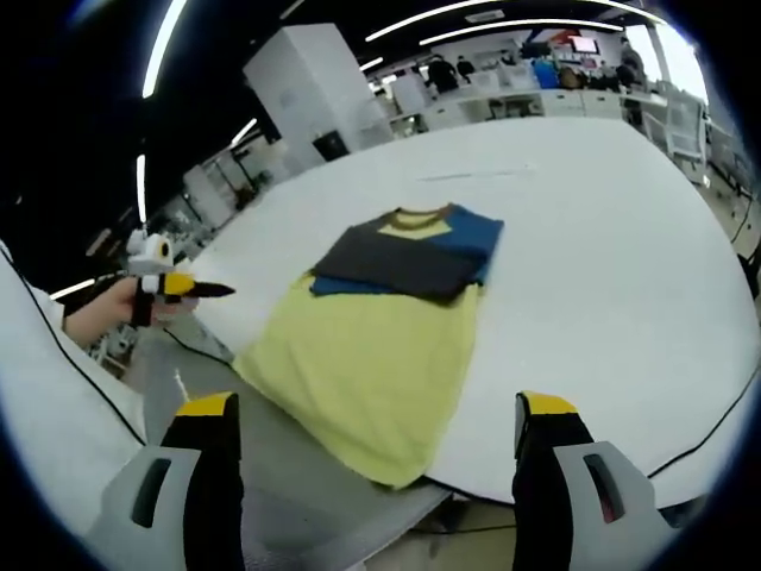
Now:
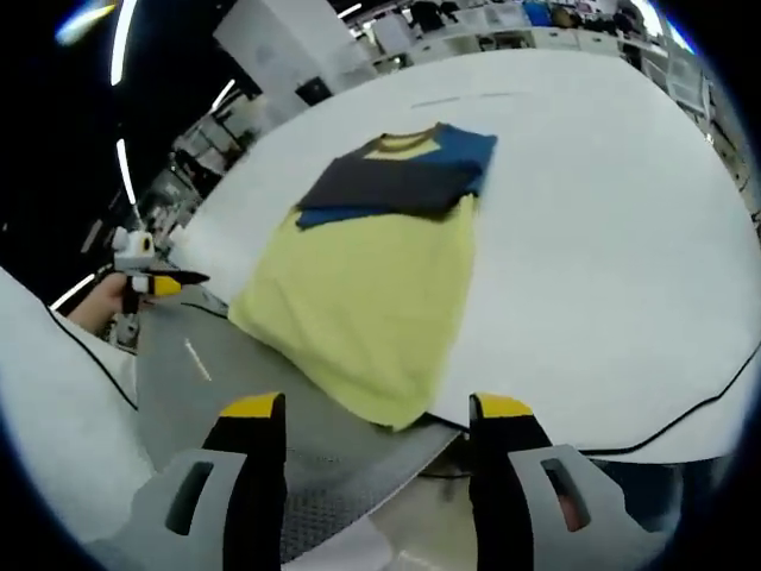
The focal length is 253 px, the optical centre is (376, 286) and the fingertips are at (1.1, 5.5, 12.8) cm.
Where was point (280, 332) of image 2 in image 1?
[288, 393]
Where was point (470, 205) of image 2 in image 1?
[475, 293]
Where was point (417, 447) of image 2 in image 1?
[412, 506]
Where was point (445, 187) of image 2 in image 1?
[452, 274]
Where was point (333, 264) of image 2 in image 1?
[344, 336]
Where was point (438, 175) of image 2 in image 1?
[447, 260]
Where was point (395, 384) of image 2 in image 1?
[395, 450]
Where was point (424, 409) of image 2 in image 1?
[421, 472]
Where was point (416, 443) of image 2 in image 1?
[411, 502]
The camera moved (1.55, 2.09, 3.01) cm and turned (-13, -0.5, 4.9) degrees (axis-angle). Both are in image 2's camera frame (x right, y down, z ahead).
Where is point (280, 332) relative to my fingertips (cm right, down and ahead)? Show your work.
Same point in image 1: (288, 393)
Lens distortion: too large to triangulate
Depth by eye ≈ 29.6 cm
Right of the camera ≈ -12.0 cm
Down from the camera ≈ 5.8 cm
From the fingertips = (right, down, depth) - fingertips = (-12.0, 5.8, 29.6) - (1.1, 5.5, 12.8) = (-13.1, 0.3, 16.8) cm
Between the fingers? no
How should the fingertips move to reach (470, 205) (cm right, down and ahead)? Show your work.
Same point in image 1: (475, 293)
Lens distortion: too large to triangulate
Depth by eye ≈ 24.0 cm
Right of the camera ≈ 9.8 cm
Down from the camera ≈ -8.4 cm
From the fingertips = (right, down, depth) - fingertips = (9.8, -8.4, 24.0) - (1.1, 5.5, 12.8) = (8.7, -13.9, 11.2) cm
Between the fingers? no
